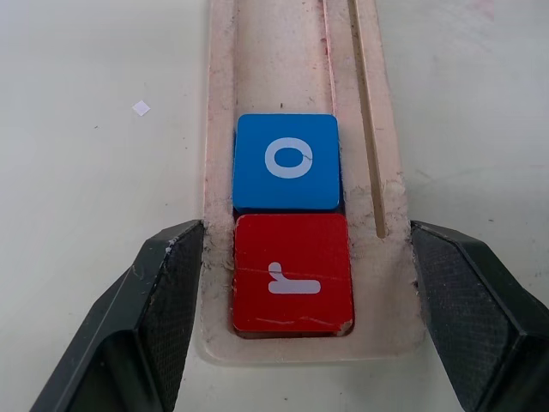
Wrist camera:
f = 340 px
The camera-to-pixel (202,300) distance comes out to 93 millimetres.
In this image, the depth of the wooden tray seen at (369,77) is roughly 114 millimetres.
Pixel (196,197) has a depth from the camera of 107 millimetres.
